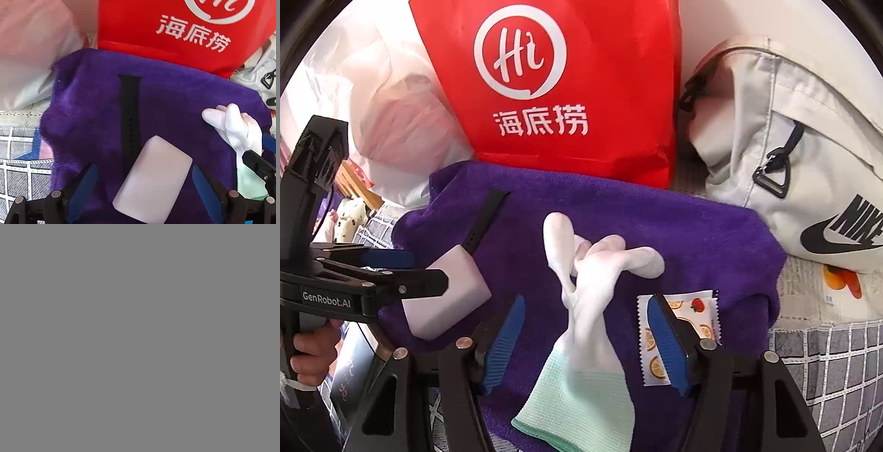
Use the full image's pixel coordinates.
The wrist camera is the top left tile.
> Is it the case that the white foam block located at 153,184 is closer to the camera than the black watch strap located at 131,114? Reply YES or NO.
YES
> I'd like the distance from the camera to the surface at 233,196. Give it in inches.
about 2.3 in
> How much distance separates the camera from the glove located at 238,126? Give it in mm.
about 139 mm
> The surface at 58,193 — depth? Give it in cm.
about 6.5 cm
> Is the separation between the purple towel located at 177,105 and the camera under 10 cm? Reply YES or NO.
NO
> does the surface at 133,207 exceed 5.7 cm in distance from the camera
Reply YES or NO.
YES
